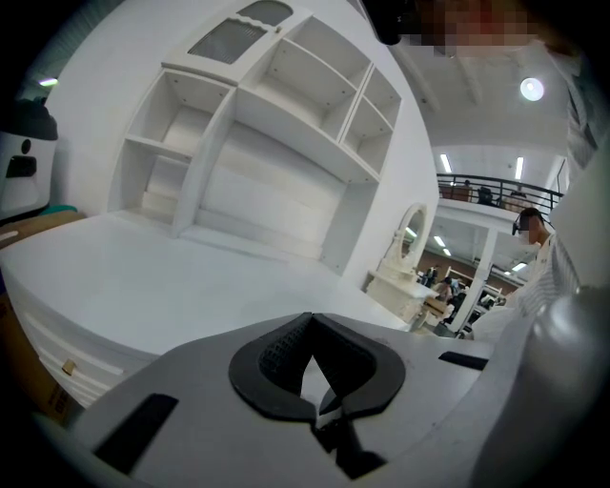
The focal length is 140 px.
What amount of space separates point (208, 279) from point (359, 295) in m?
0.498

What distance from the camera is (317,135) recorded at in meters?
0.455

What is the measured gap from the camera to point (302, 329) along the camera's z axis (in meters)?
0.093

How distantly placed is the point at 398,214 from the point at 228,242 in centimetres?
133.7

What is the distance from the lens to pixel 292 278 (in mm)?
449

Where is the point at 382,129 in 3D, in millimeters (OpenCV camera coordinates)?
(400, -614, 596)

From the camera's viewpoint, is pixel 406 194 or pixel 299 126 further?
pixel 406 194

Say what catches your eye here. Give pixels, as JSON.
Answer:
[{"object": "white desk", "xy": [143, 277]}]

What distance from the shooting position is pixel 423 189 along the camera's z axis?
1303 mm

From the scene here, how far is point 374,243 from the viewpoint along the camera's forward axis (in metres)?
1.107

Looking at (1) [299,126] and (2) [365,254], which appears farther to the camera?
(2) [365,254]

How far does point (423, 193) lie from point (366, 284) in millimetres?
1225

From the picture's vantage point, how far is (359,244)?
0.686 metres

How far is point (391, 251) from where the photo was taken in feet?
4.034

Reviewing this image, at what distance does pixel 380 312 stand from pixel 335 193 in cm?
66.5

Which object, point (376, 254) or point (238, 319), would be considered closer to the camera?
point (238, 319)

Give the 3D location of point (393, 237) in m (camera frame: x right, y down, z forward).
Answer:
(0.795, -0.058, 1.225)

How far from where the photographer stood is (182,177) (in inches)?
18.00
